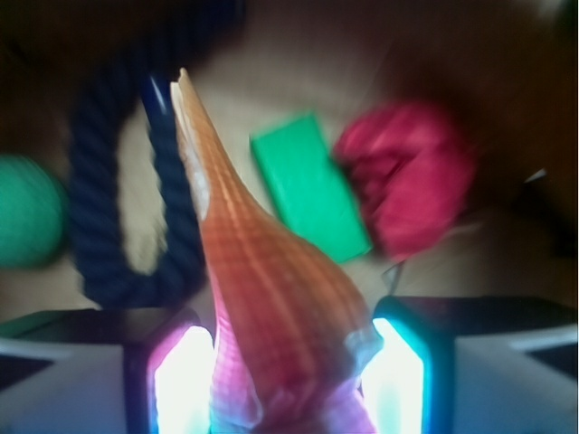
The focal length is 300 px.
**Question:** What is the true 3D distance from the surface at <255, 196> to the surface at <400, 198>?
A: 61mm
B: 104mm
**Answer:** A

**Question:** how far the surface at <32, 299> from the surface at <363, 162>
A: 487mm
B: 270mm
C: 149mm
**Answer:** C

**Question:** camera-to-surface at <255, 196> minus camera-to-surface at <363, 162>?
A: 12mm
B: 57mm
C: 125mm
D: 26mm
**Answer:** D

